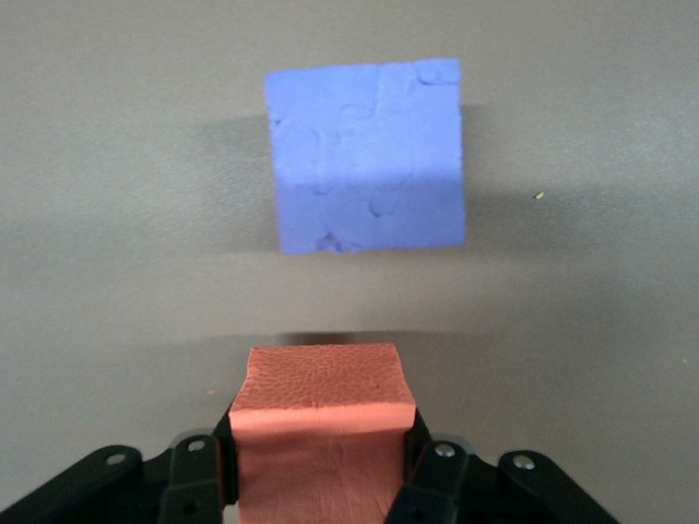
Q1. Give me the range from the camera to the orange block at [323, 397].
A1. About 12.8 centimeters.

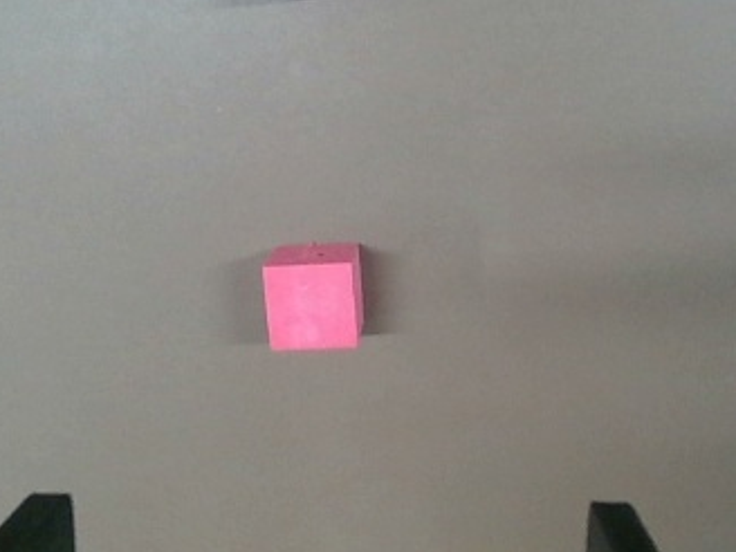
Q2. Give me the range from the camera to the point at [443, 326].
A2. About 63.7 centimeters.

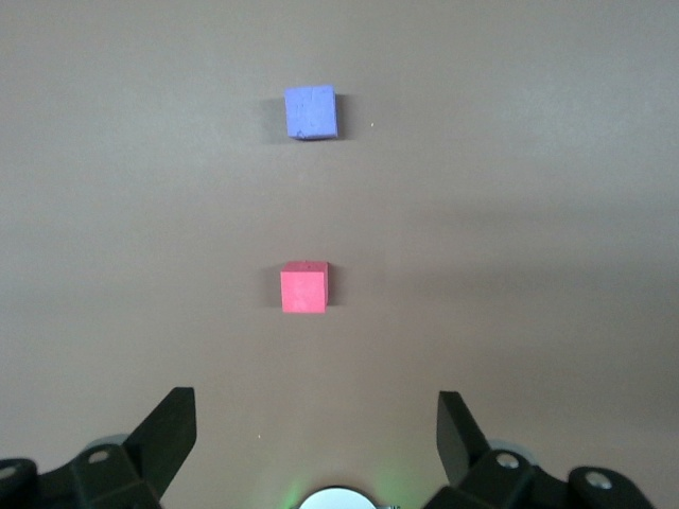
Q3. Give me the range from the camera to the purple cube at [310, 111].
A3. About 51.0 centimeters.

